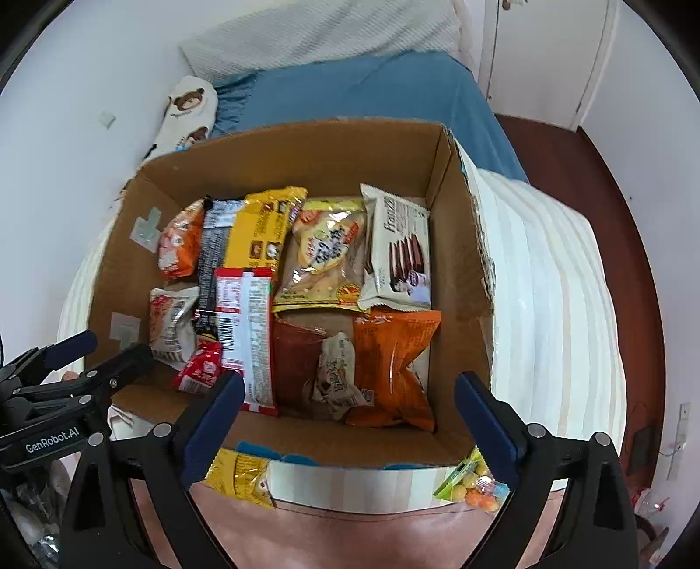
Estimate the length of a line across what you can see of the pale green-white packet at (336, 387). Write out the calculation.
Real size ≈ 6.4 cm
Edge pixels: (324, 339), (344, 414)
Size in pixels = √((344 − 324)² + (414 − 339)²) = 78 px
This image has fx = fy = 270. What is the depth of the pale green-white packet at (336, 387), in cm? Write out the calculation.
Depth = focal length × real size ÷ size in pixels = 270 × 6.4 ÷ 78 = 22.2 cm
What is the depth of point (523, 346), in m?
0.199
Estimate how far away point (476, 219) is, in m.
0.151
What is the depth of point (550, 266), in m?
0.217
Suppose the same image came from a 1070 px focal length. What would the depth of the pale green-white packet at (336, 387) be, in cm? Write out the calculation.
Depth = focal length × real size ÷ size in pixels = 1070 × 6.4 ÷ 78 = 87.8 cm
